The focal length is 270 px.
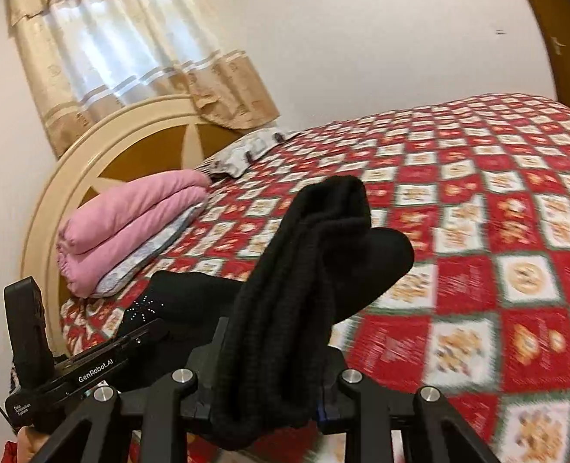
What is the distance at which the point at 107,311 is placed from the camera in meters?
0.562

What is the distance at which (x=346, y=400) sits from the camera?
6.6 centimetres

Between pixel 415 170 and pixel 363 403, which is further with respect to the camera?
pixel 415 170

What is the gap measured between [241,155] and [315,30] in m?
1.400

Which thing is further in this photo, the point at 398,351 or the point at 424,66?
the point at 424,66

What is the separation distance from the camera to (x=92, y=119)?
905 mm

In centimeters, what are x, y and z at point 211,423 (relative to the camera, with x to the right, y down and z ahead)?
(-1.9, 5.3, 5.8)

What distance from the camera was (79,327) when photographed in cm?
54.6

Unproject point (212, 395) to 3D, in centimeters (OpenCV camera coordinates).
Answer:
(-2.1, 4.8, 6.6)

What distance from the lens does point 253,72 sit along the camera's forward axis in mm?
1704

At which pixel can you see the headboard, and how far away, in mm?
[97,161], 891 mm

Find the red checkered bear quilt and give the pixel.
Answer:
[521, 295]

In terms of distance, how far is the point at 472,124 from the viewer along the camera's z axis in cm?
67.8

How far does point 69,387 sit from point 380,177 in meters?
0.638

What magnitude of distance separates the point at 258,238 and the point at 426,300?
366 mm

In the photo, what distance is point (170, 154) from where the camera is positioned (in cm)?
120.3

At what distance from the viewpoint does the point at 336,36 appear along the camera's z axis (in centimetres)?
161.5

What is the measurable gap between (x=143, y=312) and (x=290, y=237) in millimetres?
201

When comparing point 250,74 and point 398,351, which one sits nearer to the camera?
point 398,351
